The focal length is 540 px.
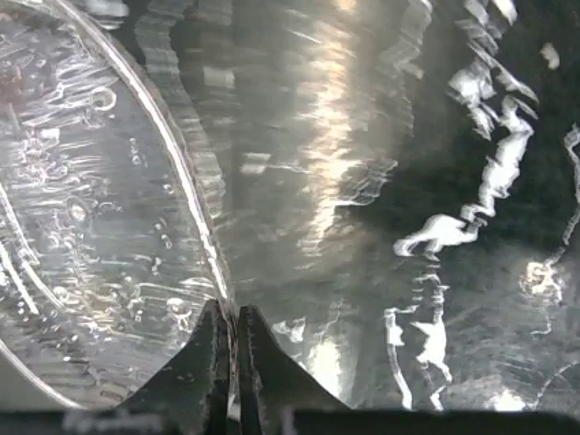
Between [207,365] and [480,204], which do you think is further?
[480,204]

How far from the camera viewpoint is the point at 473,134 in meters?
0.150

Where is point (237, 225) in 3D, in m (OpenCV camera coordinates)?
(-0.019, 0.003, 0.195)

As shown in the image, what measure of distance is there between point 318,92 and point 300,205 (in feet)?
0.124

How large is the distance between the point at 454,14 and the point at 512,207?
0.175 ft

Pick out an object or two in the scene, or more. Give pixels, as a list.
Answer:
- clear glass bowl (32, 199)

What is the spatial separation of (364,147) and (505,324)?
0.068 metres

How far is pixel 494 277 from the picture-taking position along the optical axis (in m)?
0.161

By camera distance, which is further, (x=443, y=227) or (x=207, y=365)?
(x=443, y=227)

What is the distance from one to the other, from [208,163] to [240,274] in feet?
0.144

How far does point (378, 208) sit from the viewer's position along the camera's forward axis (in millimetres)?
169

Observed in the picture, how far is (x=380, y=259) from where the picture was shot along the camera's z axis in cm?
17.5

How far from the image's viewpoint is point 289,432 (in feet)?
0.109

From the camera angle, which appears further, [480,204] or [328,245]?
[328,245]

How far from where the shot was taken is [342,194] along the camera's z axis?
0.566ft

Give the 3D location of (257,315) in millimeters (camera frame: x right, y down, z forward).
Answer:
(-8, 24, 130)

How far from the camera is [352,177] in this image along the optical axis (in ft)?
0.555

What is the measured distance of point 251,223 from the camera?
0.631 feet
